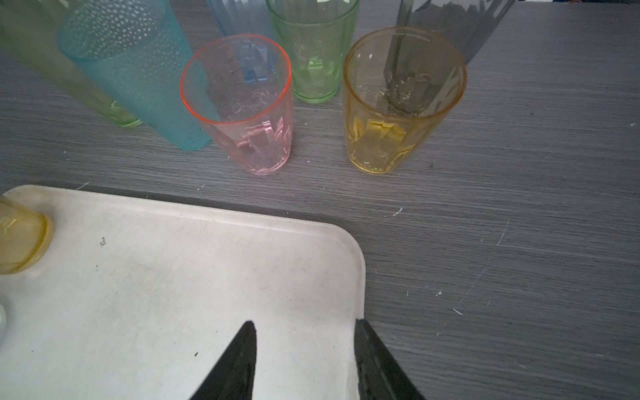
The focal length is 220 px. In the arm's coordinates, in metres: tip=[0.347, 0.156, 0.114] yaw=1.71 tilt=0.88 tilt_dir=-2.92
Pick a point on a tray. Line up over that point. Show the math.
Tray: at (143, 289)
Where the gripper would land: (324, 318)
Gap right in the image: about -0.165 m
Gap up in the image: about 0.021 m
Image right, in the arm's axes = (cos(yaw), sin(yaw)) = (cos(1.71), sin(1.71)) = (-0.139, 0.990)
Image up, in the arm's axes = (-sin(yaw), cos(yaw)) = (-0.990, -0.139)
Move = gap right * image right + gap up * image up = -0.165 * (-0.139, 0.990) + 0.021 * (-0.990, -0.139) = (0.002, -0.166) m
Target = tip + move = (0.347, 0.156) + (0.002, -0.166) = (0.349, -0.010) m
Length of the move = sqrt(0.002^2 + (-0.166)^2) = 0.166 m
Already lined up (within 0.02 m)? 0.166 >= 0.02, so no
